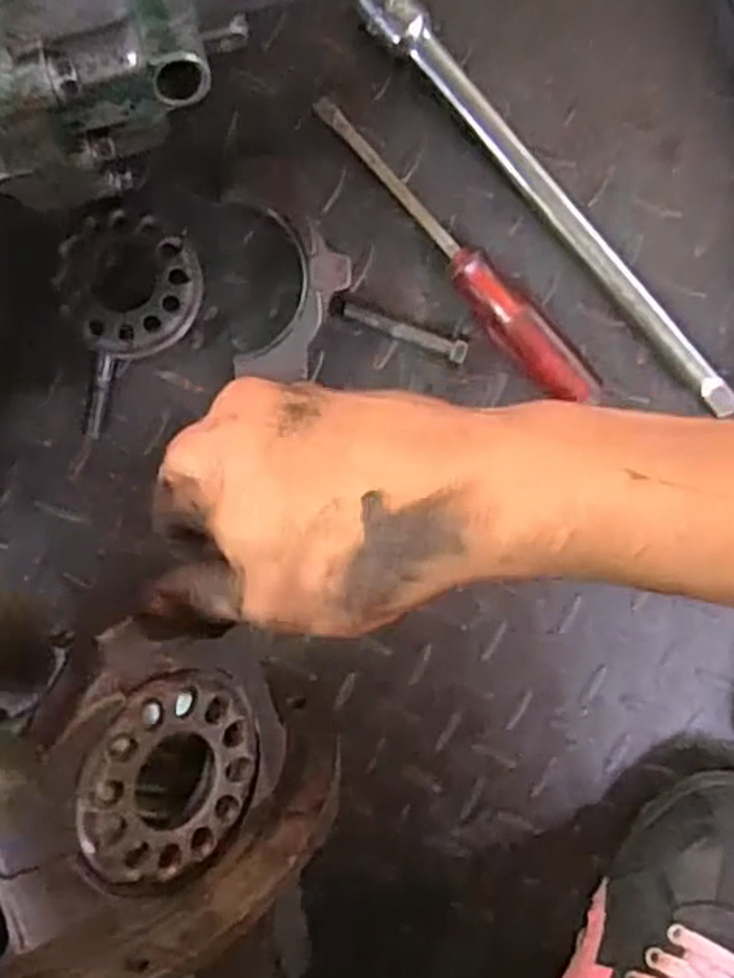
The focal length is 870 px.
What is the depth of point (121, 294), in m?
0.392
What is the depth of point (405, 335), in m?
0.400
